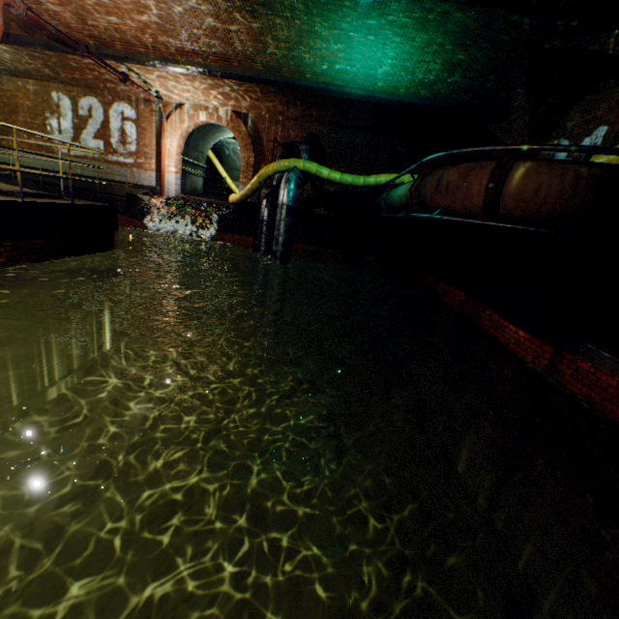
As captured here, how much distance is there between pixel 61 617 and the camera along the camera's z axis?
439cm

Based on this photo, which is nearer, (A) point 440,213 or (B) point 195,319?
(A) point 440,213

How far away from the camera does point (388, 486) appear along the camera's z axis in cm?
706

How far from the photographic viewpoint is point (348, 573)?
541 cm

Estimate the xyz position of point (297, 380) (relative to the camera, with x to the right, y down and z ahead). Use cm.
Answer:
(-45, 266, 1156)

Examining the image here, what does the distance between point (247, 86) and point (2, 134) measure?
13.0 metres

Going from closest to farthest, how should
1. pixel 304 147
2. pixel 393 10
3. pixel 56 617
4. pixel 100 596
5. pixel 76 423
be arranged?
pixel 56 617, pixel 100 596, pixel 393 10, pixel 76 423, pixel 304 147

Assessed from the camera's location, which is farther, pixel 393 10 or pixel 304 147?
pixel 304 147

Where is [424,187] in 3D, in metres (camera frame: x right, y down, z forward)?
(2.28, -2.44, 6.17)

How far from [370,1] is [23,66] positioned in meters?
15.8

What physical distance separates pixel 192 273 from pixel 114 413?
770cm

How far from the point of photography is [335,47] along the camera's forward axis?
26.0ft

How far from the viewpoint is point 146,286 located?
47.2ft

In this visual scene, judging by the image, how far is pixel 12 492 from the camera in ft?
18.1

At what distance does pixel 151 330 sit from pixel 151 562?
938 centimetres

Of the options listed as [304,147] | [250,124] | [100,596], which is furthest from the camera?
[250,124]

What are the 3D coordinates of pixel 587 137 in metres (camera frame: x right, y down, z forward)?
(6.90, -4.26, 7.68)

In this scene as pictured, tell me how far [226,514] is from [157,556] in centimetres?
133

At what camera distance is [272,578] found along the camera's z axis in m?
5.30

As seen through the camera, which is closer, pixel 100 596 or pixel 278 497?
pixel 100 596

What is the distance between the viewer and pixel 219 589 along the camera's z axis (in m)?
5.04

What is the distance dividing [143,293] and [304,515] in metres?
12.2

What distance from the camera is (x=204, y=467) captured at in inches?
280
